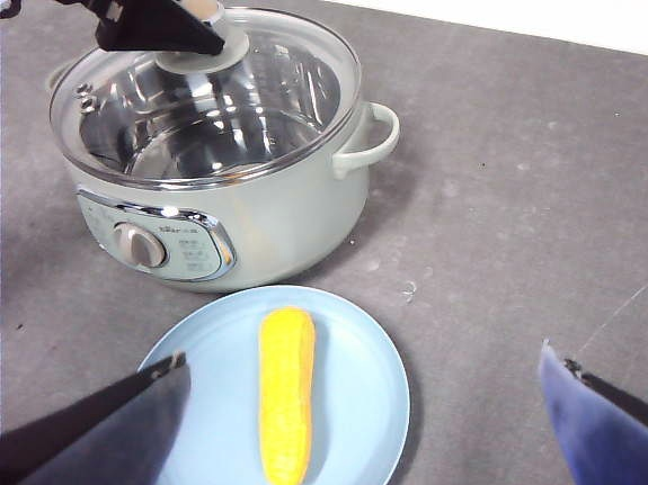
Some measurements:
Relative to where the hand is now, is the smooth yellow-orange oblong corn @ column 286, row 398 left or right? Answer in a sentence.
Relative to the gripper, the smooth yellow-orange oblong corn @ column 286, row 398 is on the left.
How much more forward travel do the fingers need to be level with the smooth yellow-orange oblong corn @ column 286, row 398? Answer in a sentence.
The fingertips would draw level with the smooth yellow-orange oblong corn @ column 286, row 398 after a forward move of 0.169m.
